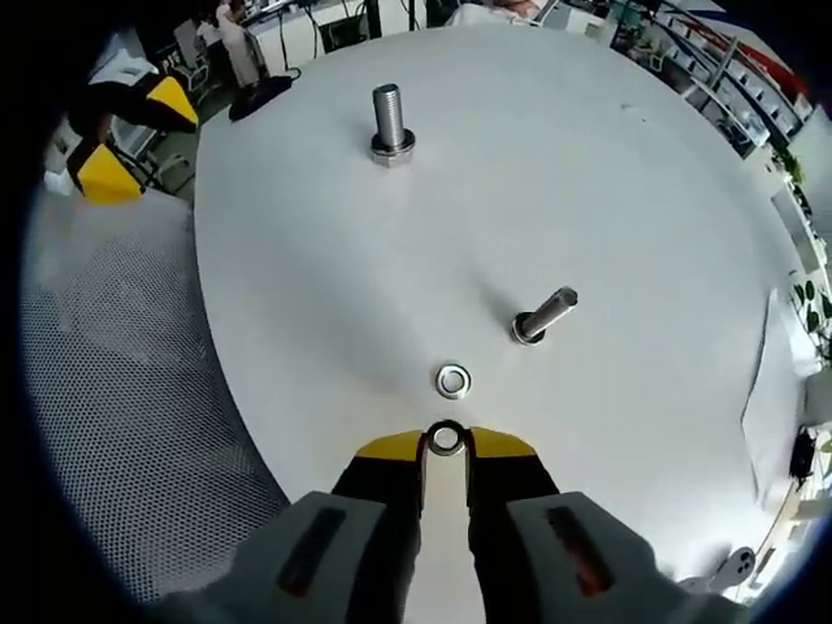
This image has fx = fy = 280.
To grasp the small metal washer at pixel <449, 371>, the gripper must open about 1.9 centimeters.
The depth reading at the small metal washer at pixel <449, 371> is 14.9 centimeters.
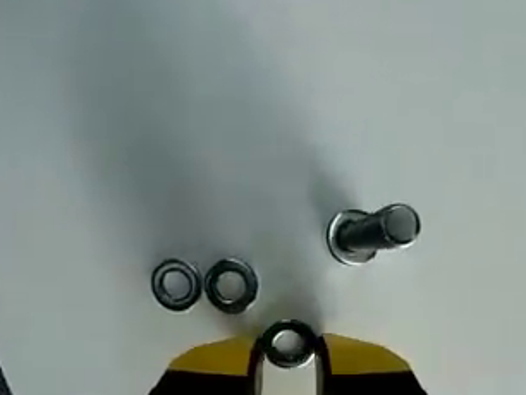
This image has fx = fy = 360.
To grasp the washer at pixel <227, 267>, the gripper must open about 1.9 centimeters.
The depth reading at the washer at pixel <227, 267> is 12.8 centimeters.
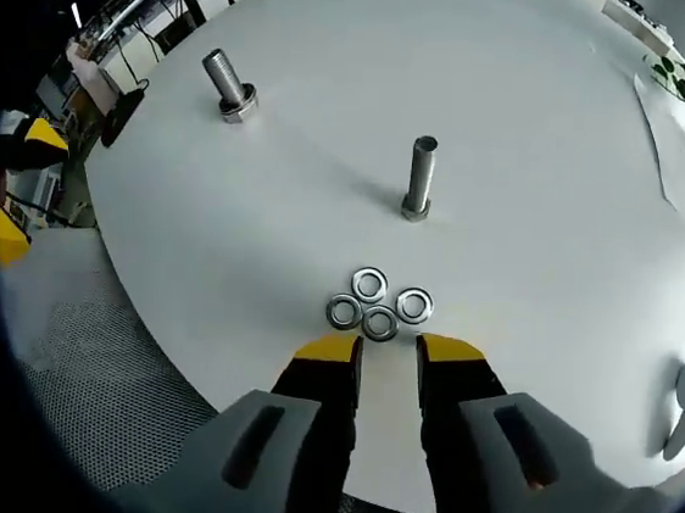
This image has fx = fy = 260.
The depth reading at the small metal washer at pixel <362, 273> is 13.5 centimeters.
